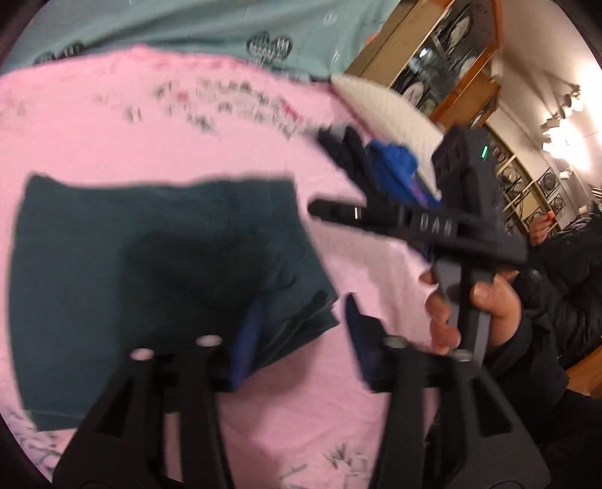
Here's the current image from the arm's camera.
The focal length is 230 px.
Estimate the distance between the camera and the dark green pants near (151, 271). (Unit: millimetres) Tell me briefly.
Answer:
Its depth is about 125 millimeters.
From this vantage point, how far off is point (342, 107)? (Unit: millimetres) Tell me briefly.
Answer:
It's roughly 670 millimeters from the lens.
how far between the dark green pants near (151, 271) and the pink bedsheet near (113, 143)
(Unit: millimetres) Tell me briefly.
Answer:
It comes to 182 millimeters.
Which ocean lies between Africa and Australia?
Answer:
The Indian Ocean lies between Africa and Australia.
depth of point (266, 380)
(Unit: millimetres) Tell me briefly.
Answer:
It's about 141 millimeters away.
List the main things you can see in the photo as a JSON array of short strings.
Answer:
["folded dark green cloth", "pink floral sheet", "light teal fabric", "white pillow or cushion", "blue and black cloth items", "hand holding a black gripper device", "wooden cabinet or shelf", "ceiling lights"]
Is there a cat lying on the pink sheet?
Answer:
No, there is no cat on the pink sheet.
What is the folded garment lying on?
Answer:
It is lying on a pink sheet with a floral pattern, which looks like it covers a bed.
